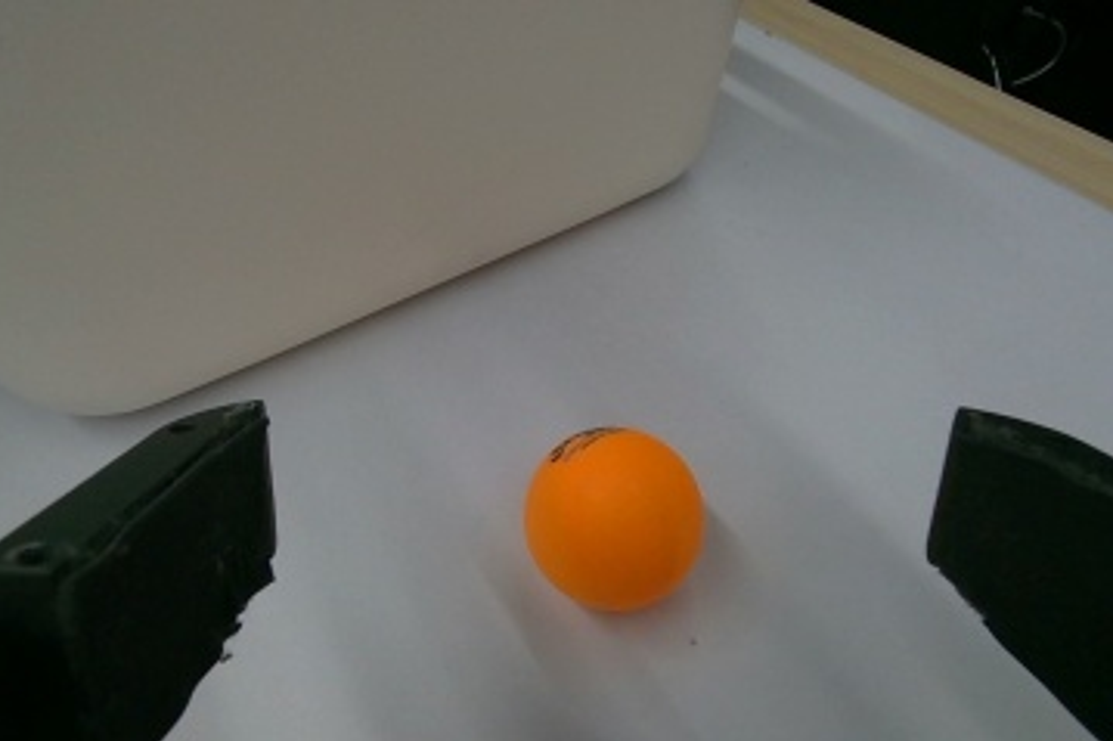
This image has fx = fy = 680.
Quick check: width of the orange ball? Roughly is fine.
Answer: That'd be about 4 centimetres.
